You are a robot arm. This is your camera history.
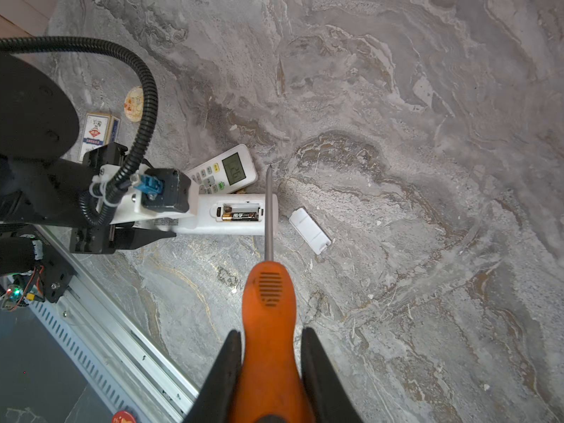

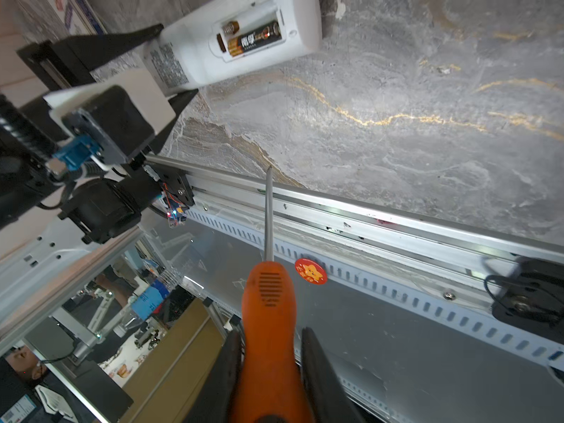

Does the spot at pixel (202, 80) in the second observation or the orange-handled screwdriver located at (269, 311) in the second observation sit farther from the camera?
spot at pixel (202, 80) in the second observation
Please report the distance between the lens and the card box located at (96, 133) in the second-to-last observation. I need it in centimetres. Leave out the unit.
38.4
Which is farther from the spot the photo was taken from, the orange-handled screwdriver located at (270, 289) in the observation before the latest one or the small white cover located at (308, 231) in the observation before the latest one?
small white cover
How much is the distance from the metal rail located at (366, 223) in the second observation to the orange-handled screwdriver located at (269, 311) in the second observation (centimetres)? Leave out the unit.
19.2
